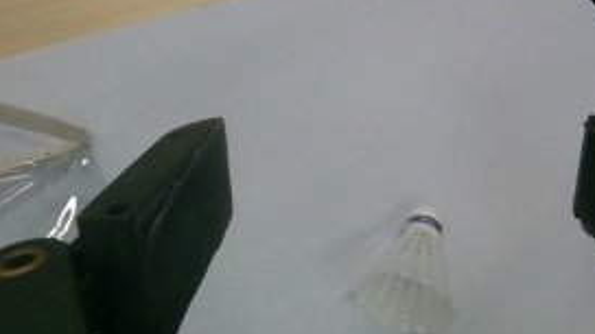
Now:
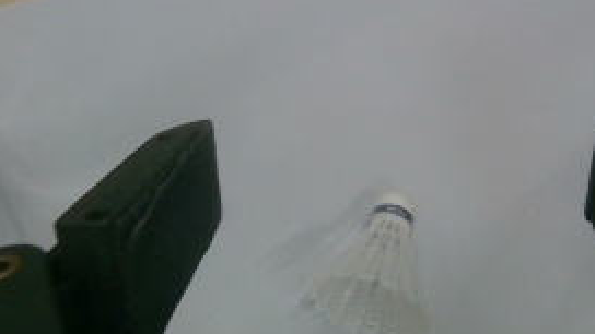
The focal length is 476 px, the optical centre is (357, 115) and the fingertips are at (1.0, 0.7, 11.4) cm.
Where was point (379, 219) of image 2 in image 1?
[413, 228]
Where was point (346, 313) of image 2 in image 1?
[382, 307]
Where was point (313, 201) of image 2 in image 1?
[356, 210]
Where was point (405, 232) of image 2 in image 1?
[436, 239]
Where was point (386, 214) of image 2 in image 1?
[419, 224]
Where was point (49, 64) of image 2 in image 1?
[141, 81]
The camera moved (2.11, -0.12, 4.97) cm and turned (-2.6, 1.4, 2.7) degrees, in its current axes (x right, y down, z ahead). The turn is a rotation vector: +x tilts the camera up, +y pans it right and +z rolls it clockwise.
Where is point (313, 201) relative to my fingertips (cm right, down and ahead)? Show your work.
Same point in image 1: (356, 210)
Lens distortion: small
Corrected for the turn = (356, 210) rotated by (2.6, -1.4, -2.7) degrees = (348, 188)
Shift in x = 348 - 313 = 35 px
Pixels from centre = 348 - 357 = -9 px
Depth = (focal length * move right - pixels from centre * move ahead) / shift = (476 * 2.11 - (-9) * 4.97) / 35 = (1004.36 - (-44.73)) / 35 = 1049.09 / 35 = 30.0 cm
Right of the camera = (x - centre x) * depth / focal length = (313 - 357) * 30.0 / 476 = -2.8 cm
Down from the camera = (y - centre y) * depth / focal length = (201 - 115) * 30.0 / 476 = 5.4 cm
Offset = (right, down, depth) - fingertips = (-2.8, 5.4, 30.0) - (1.0, 0.7, 11.4) = (-3.8, 4.7, 18.6) cm
Between the fingers? no
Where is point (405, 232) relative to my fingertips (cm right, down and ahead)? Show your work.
Same point in image 1: (436, 239)
Lens distortion: small
Corrected for the turn = (436, 239) rotated by (2.6, -1.4, -2.7) degrees = (428, 212)
Shift in x = 428 - 405 = 23 px
Pixels from centre = 428 - 357 = 71 px
Depth = (focal length * move right - pixels from centre * move ahead) / shift = (476 * 2.11 - 71 * 4.97) / 23 = (1004.36 - 352.87) / 23 = 651.49 / 23 = 28.3 cm
Right of the camera = (x - centre x) * depth / focal length = (405 - 357) * 28.3 / 476 = 2.9 cm
Down from the camera = (y - centre y) * depth / focal length = (232 - 115) * 28.3 / 476 = 7.0 cm
Offset = (right, down, depth) - fingertips = (2.9, 7.0, 28.3) - (1.0, 0.7, 11.4) = (1.9, 6.3, 16.9) cm
Between the fingers? no
